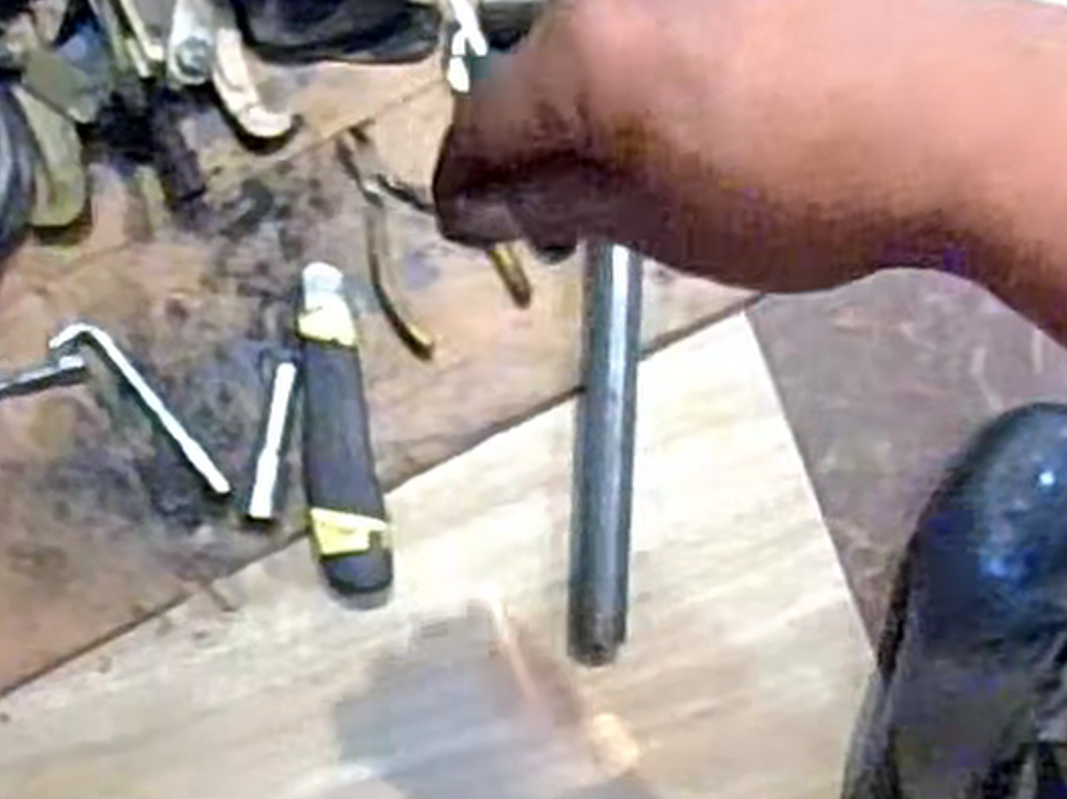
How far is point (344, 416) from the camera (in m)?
0.746
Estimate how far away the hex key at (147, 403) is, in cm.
75.8
